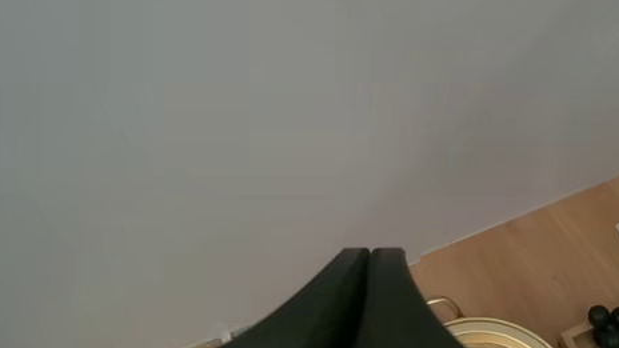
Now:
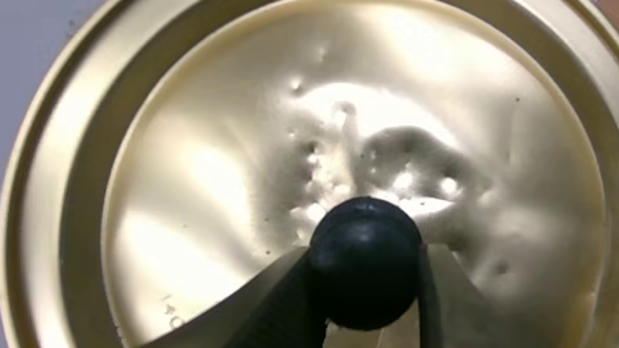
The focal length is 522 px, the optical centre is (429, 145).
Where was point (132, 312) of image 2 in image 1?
hidden
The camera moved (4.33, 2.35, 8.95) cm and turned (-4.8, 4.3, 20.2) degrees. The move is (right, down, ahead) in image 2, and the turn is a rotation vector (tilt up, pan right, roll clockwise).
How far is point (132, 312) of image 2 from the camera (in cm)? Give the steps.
Same point in image 1: hidden, so can't triangulate
Estimated depth: about 15.4 cm
